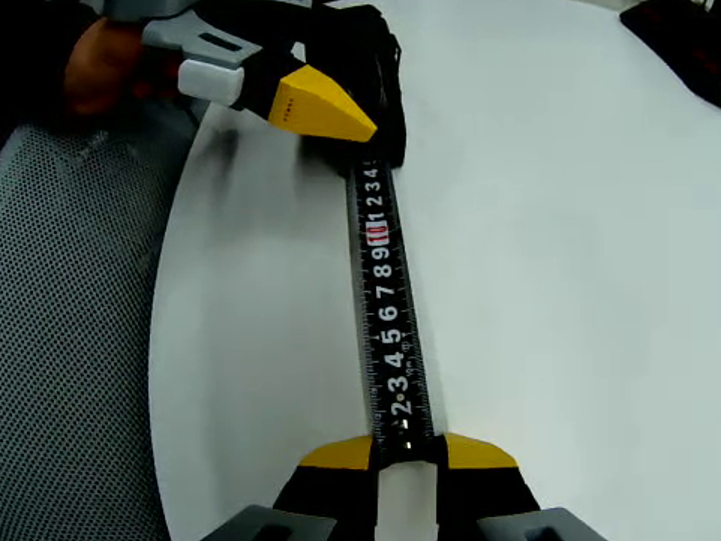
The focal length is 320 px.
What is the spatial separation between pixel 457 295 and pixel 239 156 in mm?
185

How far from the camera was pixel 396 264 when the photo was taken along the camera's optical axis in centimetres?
13.0

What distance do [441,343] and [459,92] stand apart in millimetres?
181

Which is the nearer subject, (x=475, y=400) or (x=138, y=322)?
(x=475, y=400)

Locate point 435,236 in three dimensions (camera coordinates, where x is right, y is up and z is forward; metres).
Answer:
(0.038, 0.018, 0.159)

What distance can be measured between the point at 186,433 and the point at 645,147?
366 mm

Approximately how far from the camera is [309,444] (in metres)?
0.13

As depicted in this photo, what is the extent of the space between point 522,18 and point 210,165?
366mm

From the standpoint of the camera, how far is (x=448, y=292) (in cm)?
14.6

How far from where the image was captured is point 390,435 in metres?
0.10

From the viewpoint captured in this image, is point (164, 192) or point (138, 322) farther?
point (164, 192)

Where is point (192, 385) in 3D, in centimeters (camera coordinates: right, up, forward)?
(-9.7, -6.3, 15.3)

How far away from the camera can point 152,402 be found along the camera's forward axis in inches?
6.05

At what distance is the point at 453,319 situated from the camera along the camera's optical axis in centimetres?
14.1

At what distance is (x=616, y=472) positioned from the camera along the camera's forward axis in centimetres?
9.2

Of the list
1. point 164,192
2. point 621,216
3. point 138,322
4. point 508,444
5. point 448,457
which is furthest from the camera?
point 164,192

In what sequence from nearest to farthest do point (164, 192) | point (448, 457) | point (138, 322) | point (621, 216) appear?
point (448, 457) → point (621, 216) → point (138, 322) → point (164, 192)

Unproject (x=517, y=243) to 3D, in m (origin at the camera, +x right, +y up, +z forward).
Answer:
(0.080, 0.014, 0.148)

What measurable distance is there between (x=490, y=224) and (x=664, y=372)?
0.13 metres

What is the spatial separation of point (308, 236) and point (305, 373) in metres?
0.07

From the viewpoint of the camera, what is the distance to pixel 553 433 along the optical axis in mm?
110

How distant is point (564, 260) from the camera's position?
0.14 m
